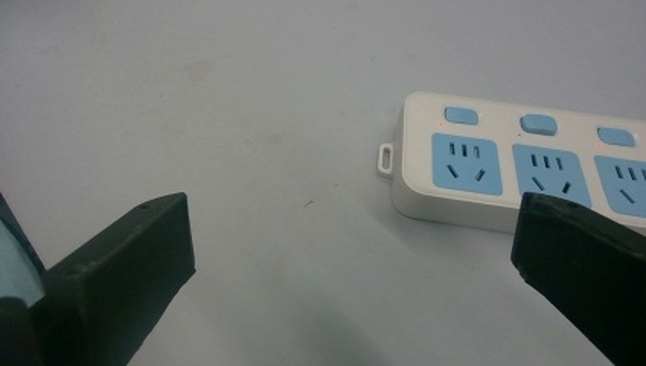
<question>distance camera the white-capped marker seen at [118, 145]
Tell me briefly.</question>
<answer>I can't tell, because I don't see any white-capped marker.</answer>
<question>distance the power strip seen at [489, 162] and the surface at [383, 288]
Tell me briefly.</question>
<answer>The power strip seen at [489, 162] and the surface at [383, 288] are 3.3 in apart.</answer>
